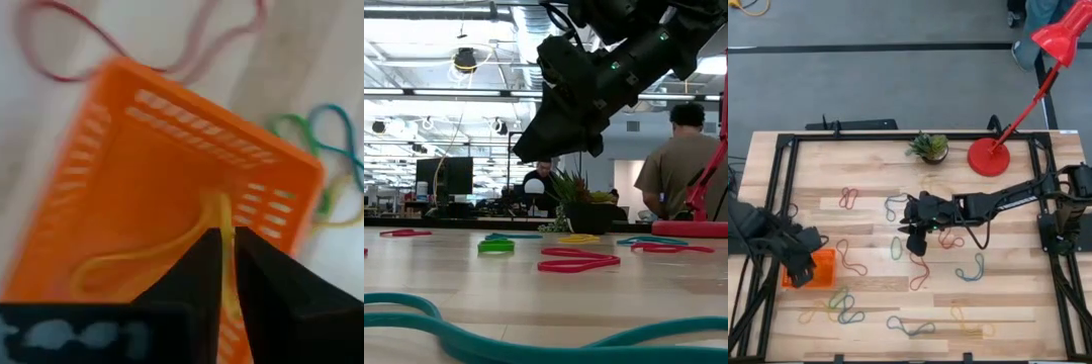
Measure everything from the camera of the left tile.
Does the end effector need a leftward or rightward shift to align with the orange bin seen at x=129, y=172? Hmm, left.
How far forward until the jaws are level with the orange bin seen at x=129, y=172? Approx. 3.0 inches.
